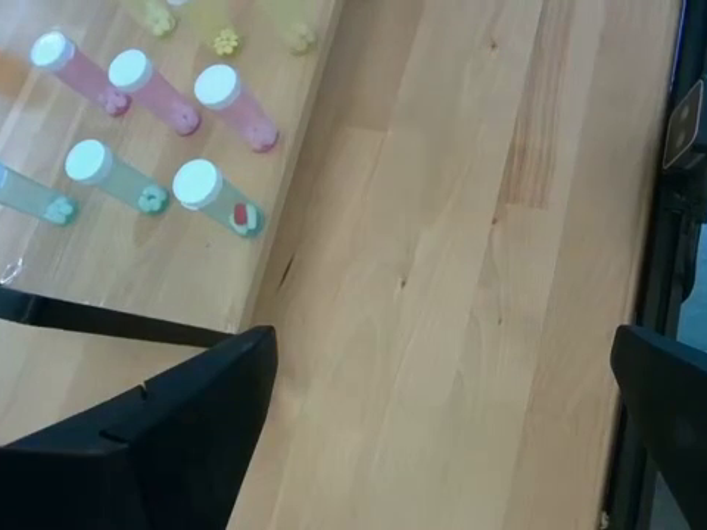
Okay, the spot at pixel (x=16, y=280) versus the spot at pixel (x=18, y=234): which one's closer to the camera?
spot at pixel (x=16, y=280)

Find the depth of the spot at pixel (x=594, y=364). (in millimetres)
283

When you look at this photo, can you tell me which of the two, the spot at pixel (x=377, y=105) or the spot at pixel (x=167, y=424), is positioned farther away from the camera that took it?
spot at pixel (x=377, y=105)

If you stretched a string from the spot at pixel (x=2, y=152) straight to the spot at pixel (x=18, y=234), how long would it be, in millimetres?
94

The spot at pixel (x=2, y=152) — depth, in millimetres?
477

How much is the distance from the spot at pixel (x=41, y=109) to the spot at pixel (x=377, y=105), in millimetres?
331

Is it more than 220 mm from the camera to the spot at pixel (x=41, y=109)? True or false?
True

